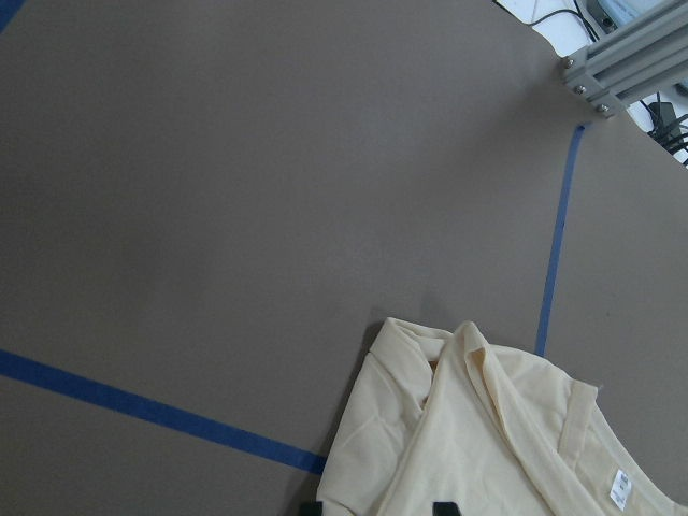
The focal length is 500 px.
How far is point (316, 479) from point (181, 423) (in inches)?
3.26

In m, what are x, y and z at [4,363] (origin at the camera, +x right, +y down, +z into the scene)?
(-0.151, 0.046, 0.221)

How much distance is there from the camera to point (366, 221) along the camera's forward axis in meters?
0.329

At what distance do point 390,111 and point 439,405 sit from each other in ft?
0.671

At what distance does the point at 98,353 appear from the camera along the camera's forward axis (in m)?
0.240

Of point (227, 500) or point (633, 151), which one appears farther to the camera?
point (633, 151)

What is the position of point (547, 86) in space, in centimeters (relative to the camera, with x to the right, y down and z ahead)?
(18.3, -15.7, 44.9)

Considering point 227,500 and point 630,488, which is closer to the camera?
point 227,500

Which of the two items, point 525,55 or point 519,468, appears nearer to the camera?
point 519,468

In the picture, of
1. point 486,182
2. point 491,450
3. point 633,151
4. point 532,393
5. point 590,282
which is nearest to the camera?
point 491,450

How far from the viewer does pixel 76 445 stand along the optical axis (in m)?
0.228

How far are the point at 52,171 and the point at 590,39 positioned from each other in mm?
713

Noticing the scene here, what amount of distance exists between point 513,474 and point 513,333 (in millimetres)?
98

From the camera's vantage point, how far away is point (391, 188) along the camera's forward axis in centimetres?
34.4

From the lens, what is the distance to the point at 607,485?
1.238 feet

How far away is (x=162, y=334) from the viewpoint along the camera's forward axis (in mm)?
255

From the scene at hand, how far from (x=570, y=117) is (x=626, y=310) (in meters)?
0.181

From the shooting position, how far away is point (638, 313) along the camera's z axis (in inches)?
17.76

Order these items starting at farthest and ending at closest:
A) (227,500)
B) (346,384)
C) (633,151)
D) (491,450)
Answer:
(633,151)
(491,450)
(346,384)
(227,500)

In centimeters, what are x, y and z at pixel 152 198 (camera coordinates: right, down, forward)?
(-10.2, -3.3, 26.6)

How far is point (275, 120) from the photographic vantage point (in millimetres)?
311

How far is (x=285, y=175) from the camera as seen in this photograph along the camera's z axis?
307 millimetres

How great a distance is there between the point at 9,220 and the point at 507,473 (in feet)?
1.067
